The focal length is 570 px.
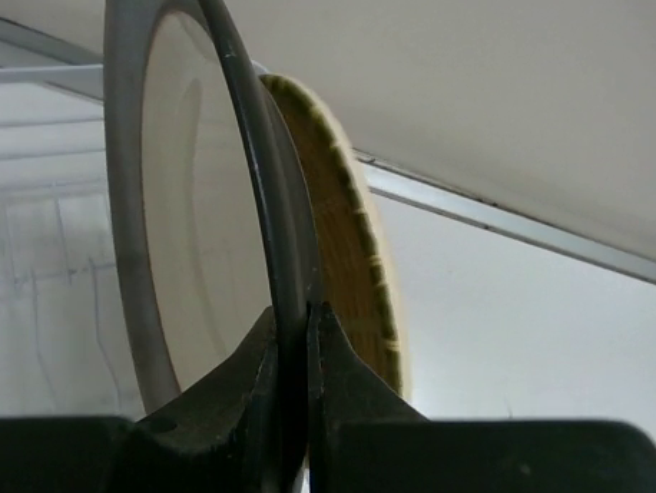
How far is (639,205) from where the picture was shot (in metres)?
0.50

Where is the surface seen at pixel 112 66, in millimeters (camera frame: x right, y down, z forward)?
(-86, -72, 223)

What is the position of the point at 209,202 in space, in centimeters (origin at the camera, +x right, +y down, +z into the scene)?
(-4.3, -1.6, 20.3)

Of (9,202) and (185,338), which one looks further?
(9,202)

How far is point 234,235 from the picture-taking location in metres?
0.19

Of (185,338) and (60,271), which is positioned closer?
(185,338)

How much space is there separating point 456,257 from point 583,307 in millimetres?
134

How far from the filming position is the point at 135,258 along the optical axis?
0.26 meters

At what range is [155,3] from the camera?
0.19 m

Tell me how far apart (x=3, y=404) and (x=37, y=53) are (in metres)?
0.25

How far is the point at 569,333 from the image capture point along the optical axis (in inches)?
19.29

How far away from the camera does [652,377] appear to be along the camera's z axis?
0.51 meters

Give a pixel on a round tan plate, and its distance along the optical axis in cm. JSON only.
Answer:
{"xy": [340, 252], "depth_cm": 19.8}

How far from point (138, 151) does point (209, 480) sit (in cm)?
20.8

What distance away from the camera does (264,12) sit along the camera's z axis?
36.3cm

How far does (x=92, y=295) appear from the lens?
1.186 ft

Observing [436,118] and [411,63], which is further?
[436,118]

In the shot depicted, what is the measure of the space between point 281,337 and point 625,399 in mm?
468
